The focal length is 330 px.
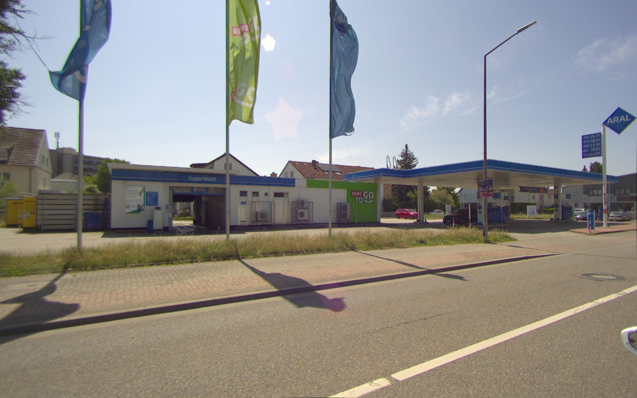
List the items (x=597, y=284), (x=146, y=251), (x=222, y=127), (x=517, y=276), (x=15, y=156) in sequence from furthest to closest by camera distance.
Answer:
1. (x=15, y=156)
2. (x=222, y=127)
3. (x=146, y=251)
4. (x=517, y=276)
5. (x=597, y=284)

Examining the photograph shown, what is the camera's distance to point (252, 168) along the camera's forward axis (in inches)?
2276

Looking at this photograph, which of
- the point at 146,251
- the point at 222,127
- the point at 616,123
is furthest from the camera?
the point at 616,123

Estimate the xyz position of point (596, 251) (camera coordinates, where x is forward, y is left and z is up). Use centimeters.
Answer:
(1147, -967, -169)

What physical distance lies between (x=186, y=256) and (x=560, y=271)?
9431mm

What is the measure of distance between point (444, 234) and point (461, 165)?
43.7ft

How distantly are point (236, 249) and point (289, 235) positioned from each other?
2216 millimetres

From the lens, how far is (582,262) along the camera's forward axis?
9107 mm

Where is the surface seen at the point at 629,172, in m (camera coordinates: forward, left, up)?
(65.40, -61.73, 5.59)

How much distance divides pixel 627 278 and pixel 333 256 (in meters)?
6.58

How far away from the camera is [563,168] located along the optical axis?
3077 cm

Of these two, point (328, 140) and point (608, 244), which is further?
point (608, 244)

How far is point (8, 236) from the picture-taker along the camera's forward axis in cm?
1628

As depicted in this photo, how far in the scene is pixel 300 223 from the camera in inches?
1041

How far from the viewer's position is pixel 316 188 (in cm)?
2893

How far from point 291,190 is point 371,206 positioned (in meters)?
8.78

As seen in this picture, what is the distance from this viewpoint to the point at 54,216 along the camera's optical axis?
2090cm

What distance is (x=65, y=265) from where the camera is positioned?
747cm

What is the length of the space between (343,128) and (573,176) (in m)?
32.6

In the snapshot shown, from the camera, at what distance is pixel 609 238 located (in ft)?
55.4

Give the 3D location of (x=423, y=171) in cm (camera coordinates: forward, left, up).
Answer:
(2959, -929, 257)

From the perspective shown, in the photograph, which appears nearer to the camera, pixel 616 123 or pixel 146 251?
pixel 146 251

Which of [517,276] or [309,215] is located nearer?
[517,276]
